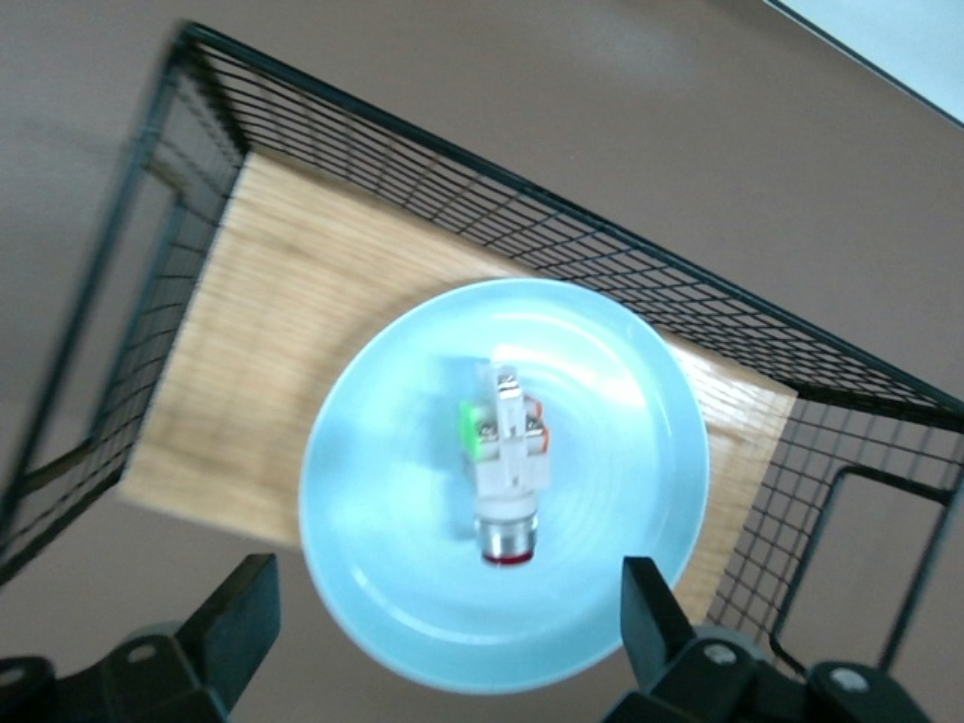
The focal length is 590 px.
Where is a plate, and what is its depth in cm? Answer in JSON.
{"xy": [633, 454], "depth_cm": 28.0}
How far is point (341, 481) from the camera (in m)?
0.243
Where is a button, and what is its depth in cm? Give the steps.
Pixel: (505, 475)
Edges: (492, 363), (525, 561)
Apparent span = √((525 − 492)² + (561 − 363)²) = 201 px
Physical span ≈ 8.3 cm
Distance = focal length × physical span ÷ apparent span = 590 × 8.3 ÷ 201 = 24.4 cm
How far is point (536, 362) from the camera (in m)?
0.260
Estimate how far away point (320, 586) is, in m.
0.235
